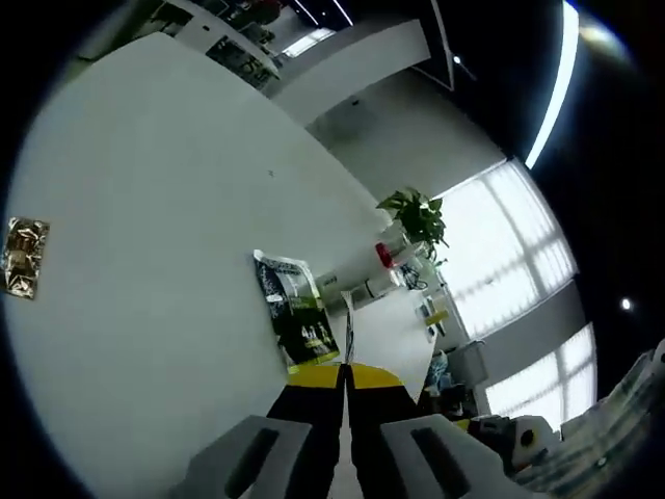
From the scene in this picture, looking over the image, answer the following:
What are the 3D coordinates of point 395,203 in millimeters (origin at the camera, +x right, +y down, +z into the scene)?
(287, -320, 1141)

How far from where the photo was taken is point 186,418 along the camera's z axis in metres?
0.100

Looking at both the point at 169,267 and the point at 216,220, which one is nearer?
the point at 169,267

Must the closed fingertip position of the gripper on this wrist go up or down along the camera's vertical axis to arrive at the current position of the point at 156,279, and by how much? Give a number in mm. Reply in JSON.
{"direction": "up", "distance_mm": 36}

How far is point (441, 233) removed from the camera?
1094 millimetres

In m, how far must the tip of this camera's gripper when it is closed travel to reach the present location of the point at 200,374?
0.121

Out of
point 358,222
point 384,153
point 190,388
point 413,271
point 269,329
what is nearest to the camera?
point 190,388

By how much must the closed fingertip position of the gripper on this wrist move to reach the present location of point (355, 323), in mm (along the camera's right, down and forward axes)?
(28, 68, 286)

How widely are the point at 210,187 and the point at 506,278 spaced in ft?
9.078

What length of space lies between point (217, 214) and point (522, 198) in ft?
10.006

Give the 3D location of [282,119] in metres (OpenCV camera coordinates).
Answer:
(-0.231, -0.547, 0.688)

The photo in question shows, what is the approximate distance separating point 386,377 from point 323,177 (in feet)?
2.417

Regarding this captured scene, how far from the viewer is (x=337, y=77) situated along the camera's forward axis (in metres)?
1.960

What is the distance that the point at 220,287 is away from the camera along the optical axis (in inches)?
7.83

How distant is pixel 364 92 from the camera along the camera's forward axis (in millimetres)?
2861

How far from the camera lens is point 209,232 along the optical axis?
215 mm

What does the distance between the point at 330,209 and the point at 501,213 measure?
97.91 inches

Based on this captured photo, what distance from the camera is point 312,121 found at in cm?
251.3

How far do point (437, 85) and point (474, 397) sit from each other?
4228 millimetres

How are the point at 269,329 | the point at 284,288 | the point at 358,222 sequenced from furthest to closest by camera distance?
the point at 358,222
the point at 284,288
the point at 269,329

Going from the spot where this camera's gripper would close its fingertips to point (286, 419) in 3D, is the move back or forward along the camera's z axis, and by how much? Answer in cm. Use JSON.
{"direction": "back", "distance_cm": 6.3}

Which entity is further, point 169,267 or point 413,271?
point 413,271

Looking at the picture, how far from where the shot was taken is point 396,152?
2641 millimetres

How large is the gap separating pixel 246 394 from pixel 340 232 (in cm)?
47.9

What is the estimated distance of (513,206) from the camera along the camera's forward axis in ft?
6.651

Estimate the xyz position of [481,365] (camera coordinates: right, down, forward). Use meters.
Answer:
(1.334, 0.990, 1.629)
